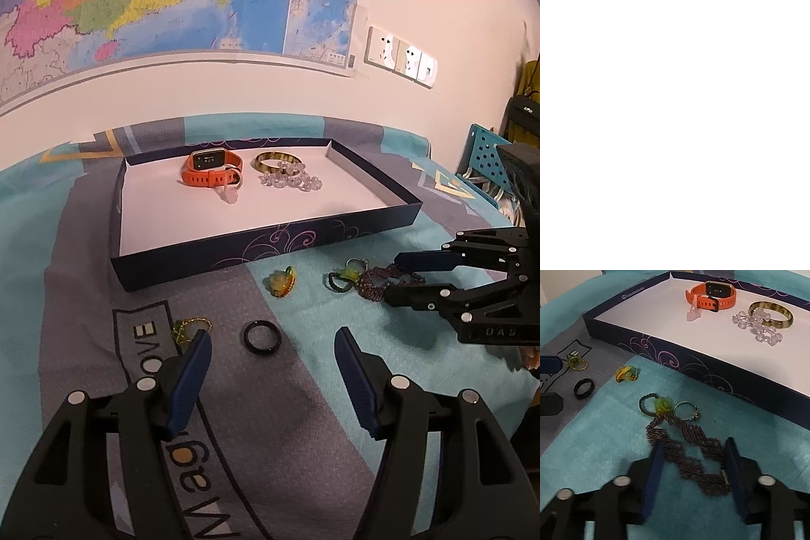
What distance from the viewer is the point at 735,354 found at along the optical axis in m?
0.176

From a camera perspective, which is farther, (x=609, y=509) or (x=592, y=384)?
(x=592, y=384)

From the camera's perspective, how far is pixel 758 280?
0.906ft

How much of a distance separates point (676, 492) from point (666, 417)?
0.177 feet

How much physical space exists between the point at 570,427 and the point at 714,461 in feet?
0.390

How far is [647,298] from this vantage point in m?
0.268

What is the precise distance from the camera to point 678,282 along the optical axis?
28.8 cm

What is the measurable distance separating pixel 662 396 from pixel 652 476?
0.260 ft

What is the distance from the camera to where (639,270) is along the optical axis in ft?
1.356

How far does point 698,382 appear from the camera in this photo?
0.160 metres

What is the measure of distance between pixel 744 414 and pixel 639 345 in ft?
0.370

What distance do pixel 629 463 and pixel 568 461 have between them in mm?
51

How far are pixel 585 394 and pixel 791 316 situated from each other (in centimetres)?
25.5

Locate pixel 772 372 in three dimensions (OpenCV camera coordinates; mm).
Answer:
(88, -29, 158)

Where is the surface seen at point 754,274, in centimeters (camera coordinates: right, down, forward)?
(13.9, -23.7, 27.3)

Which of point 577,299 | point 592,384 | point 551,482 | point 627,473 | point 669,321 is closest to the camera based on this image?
point 627,473

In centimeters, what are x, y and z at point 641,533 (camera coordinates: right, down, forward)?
(-2.1, 7.6, 9.7)

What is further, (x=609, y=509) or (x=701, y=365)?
(x=701, y=365)

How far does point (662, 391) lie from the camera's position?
0.160m

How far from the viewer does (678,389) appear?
0.159 metres

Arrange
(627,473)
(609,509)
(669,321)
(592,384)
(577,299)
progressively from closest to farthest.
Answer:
(609,509)
(627,473)
(592,384)
(669,321)
(577,299)

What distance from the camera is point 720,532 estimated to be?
0.304 ft

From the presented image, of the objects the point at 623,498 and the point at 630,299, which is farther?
the point at 630,299
